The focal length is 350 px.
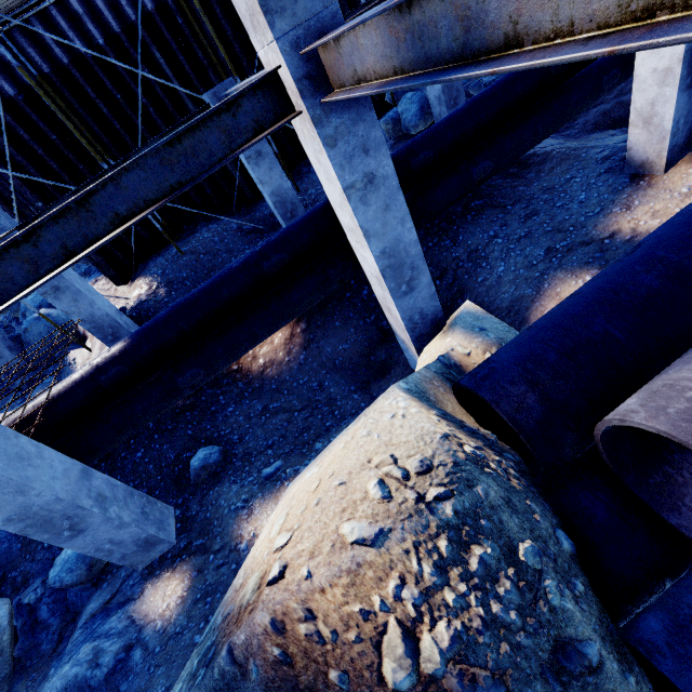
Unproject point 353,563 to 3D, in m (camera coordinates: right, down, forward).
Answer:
(0.03, 0.85, 1.35)

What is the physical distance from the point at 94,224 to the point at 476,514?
11.8 feet

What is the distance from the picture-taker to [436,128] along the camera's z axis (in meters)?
6.27

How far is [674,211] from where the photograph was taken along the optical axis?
16.8 feet

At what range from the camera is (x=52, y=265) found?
3.02 meters

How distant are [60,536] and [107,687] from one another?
1893 millimetres

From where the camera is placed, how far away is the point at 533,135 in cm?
657

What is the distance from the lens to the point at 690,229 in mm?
2715

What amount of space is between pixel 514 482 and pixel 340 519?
1.15 meters

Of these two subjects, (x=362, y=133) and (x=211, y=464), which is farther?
(x=211, y=464)

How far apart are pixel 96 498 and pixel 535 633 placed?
475 cm

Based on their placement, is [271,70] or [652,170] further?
[652,170]

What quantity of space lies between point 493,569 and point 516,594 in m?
0.18

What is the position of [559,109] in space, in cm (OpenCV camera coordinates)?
(405, -448, 657)

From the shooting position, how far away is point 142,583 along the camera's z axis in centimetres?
531

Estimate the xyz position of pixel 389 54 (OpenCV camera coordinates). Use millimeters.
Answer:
(275, -1832, 2176)

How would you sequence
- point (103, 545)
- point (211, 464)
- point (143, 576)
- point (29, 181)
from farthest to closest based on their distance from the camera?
point (29, 181)
point (211, 464)
point (143, 576)
point (103, 545)

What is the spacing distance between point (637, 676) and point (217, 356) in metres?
5.86

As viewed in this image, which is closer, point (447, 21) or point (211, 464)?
point (447, 21)

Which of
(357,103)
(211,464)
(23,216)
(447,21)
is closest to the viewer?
(447,21)

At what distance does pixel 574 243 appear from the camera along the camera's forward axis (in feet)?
18.7

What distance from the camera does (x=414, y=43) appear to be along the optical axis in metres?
1.96

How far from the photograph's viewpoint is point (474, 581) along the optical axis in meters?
1.50
